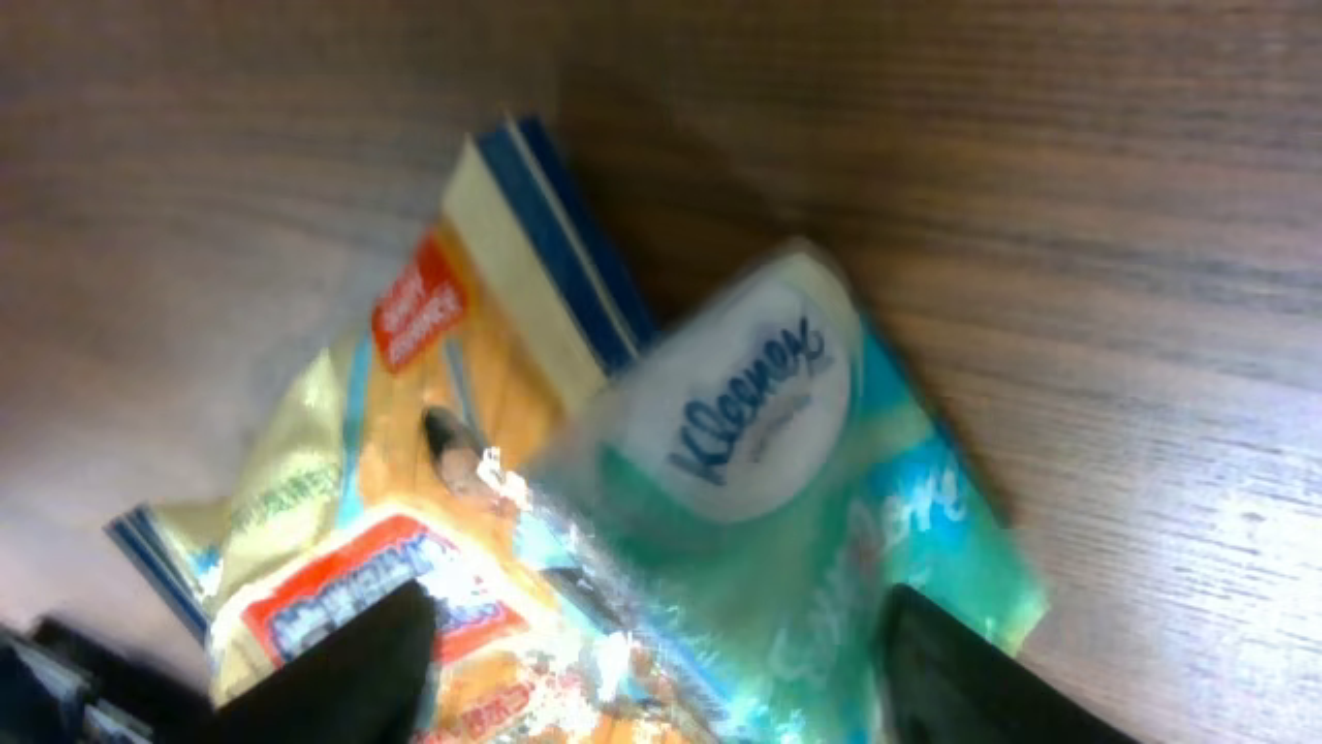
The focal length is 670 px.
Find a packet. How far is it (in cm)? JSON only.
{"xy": [754, 484], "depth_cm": 8.6}
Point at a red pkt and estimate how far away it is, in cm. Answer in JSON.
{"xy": [420, 306], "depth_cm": 11.6}
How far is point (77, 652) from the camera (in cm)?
46.0
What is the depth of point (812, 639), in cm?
8.7
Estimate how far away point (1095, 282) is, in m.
0.096
